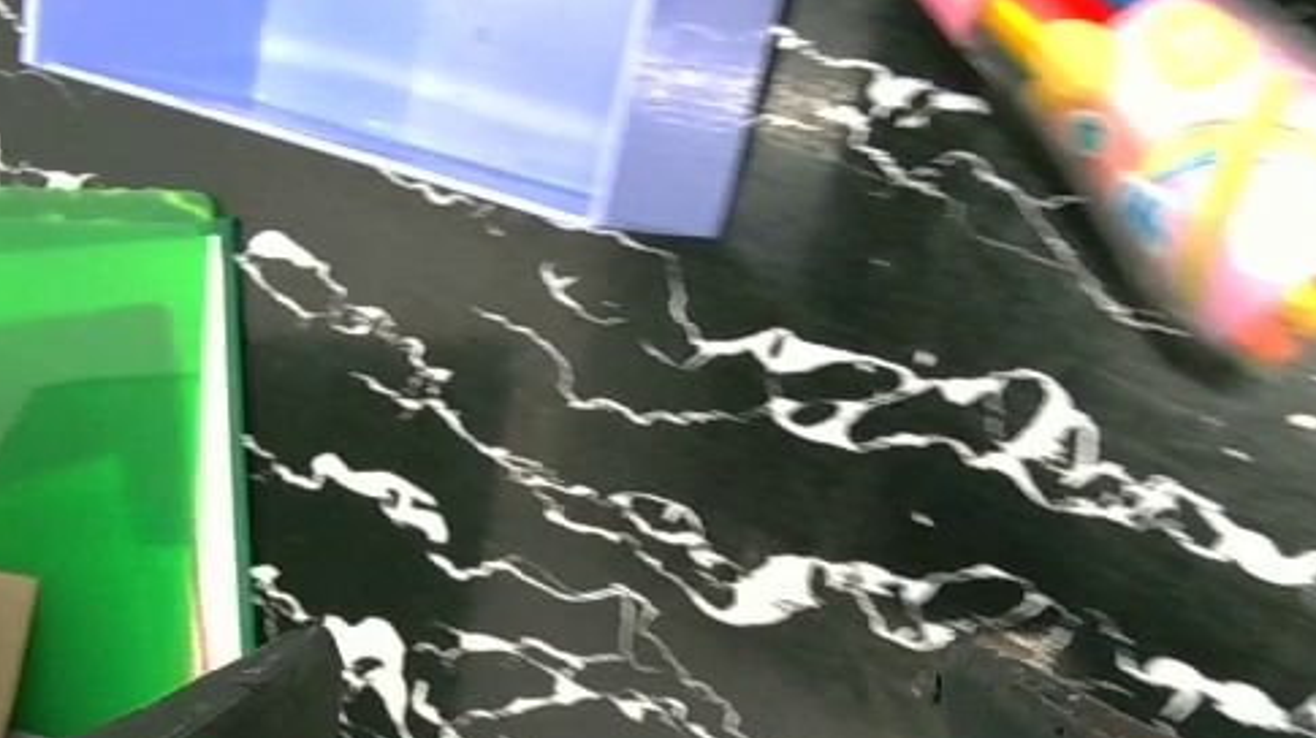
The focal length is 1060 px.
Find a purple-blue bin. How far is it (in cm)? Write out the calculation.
Position in the image: (538, 42)
Opposite edges: (24, 14), (766, 54)
Size in pixels = √((766 - 24)² + (54 - 14)²) = 743 px
Physical size ≈ 18.3 cm
Distance = focal length × physical size / size in pixels = 1060 × 18.3 / 743 = 26.1 cm
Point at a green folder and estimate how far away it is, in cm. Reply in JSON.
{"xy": [14, 389], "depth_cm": 38.3}
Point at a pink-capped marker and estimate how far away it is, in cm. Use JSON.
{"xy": [1252, 191], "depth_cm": 18.8}
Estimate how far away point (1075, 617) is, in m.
0.25
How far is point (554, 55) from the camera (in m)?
0.28
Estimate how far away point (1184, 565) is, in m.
0.24
